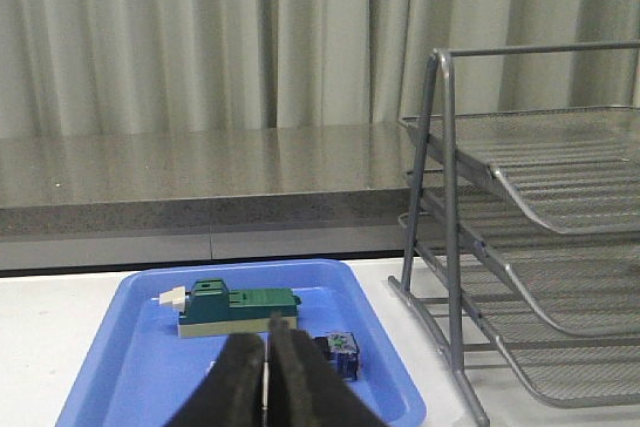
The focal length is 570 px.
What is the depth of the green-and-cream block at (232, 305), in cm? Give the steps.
Actual span ≈ 12.0 cm
Edge pixels: (180, 310), (299, 300)
Span in pixels = √((299 - 180)² + (310 - 300)²) = 119 px
Depth = focal length × actual span / span in pixels = 570 × 12.0 / 119 = 57.5 cm
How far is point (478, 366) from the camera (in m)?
0.51
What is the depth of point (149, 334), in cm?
58.7
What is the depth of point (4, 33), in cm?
125.7
